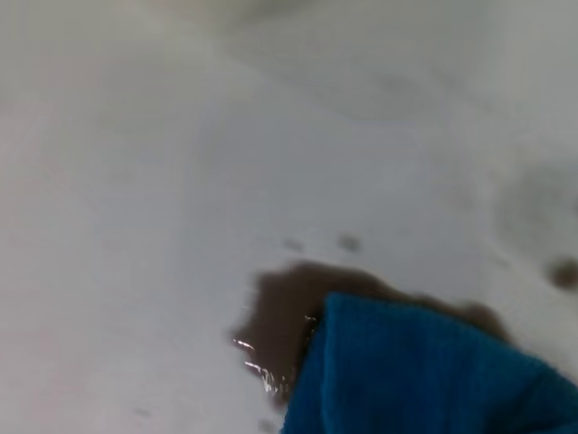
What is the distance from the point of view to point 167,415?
0.190 metres

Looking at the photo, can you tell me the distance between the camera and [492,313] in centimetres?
18.8

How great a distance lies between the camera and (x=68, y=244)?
20.4cm

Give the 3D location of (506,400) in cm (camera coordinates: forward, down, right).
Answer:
(17.8, 5.5, 6.5)

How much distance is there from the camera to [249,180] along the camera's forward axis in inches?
7.95

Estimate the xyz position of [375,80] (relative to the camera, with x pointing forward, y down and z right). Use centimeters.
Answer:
(20.4, -4.7, 3.0)

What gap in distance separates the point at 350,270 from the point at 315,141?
0.046 meters

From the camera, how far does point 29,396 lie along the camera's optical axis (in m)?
0.195

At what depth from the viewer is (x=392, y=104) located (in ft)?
0.664

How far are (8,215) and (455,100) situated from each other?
0.159m

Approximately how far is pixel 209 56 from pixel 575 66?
4.94 inches

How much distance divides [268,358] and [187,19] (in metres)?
0.123

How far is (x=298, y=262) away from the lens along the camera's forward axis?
7.69 inches

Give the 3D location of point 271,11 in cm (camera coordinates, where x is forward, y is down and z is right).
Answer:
(21.2, -7.3, -0.6)

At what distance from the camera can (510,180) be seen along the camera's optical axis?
0.195 m

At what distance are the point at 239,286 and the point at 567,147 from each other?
11.8 cm

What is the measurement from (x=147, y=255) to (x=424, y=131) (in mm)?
102

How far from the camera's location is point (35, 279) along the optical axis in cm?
20.3
